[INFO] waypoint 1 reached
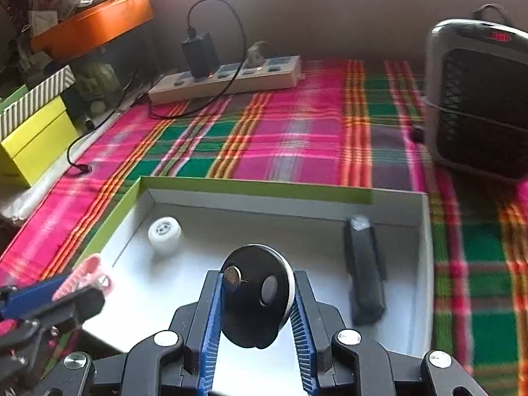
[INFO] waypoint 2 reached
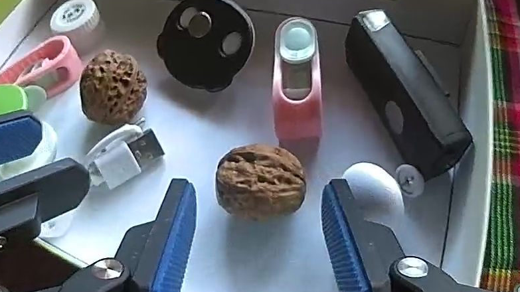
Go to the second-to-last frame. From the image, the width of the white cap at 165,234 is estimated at 0.028 meters.
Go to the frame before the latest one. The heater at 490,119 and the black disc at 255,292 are 0.214 meters apart.
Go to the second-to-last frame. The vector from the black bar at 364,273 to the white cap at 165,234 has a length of 0.151 meters.
